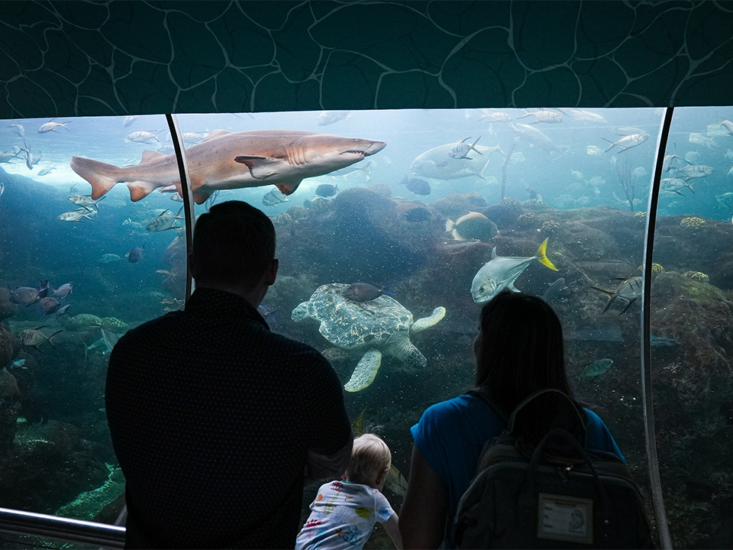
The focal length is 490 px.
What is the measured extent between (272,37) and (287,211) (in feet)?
22.2

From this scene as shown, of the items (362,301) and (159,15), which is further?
(362,301)

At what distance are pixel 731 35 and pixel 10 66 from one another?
3.07 metres

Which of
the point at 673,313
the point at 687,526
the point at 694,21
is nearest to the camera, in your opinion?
the point at 694,21

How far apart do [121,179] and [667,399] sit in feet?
19.6

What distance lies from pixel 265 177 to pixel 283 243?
18.2ft

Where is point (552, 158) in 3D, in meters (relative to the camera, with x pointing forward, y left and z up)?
(18.25, -6.92, 4.33)

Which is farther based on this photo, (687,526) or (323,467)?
(687,526)

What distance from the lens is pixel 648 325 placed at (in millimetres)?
2499

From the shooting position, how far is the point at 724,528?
486 cm

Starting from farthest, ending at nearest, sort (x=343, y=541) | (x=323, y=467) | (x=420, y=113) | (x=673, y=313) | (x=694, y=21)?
(x=420, y=113) → (x=673, y=313) → (x=694, y=21) → (x=343, y=541) → (x=323, y=467)

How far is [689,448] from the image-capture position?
5.40 m

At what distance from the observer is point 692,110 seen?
2205 cm

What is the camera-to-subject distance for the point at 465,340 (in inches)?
278

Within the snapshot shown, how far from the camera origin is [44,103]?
2322 millimetres

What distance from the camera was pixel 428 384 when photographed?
652 centimetres

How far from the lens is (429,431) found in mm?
1067

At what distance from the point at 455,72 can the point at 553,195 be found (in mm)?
18575

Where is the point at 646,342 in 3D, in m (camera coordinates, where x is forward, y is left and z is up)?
(2.49, -1.42, -0.34)

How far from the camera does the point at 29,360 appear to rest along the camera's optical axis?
8.30m

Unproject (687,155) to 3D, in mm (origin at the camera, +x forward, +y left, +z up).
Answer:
(21255, -13930, 5182)

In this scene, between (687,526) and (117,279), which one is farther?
(117,279)

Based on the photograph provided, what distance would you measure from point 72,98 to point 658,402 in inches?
248
